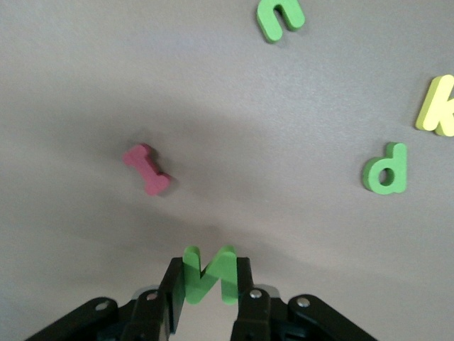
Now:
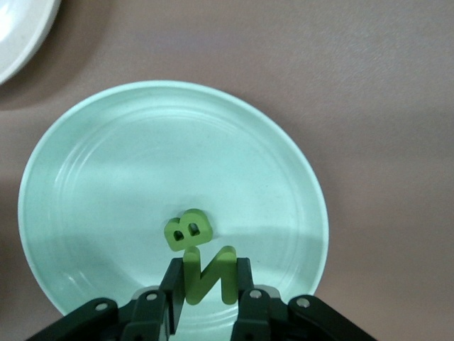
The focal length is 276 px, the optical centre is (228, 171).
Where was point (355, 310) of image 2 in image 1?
out of view
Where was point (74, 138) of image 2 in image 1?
out of view
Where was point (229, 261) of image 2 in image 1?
moved
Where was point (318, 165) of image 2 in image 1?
out of view
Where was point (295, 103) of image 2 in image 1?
out of view
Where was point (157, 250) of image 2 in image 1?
out of view
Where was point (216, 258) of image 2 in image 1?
moved
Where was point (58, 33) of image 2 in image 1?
out of view
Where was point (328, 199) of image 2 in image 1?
out of view
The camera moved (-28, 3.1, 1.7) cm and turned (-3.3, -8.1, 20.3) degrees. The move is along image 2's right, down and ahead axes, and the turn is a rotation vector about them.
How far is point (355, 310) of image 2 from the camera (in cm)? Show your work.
Same point in image 1: out of view, so can't triangulate
Depth by eye ≈ 21.3 cm
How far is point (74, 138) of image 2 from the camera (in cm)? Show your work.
Same point in image 1: out of view, so can't triangulate
Depth by eye ≈ 17.2 cm
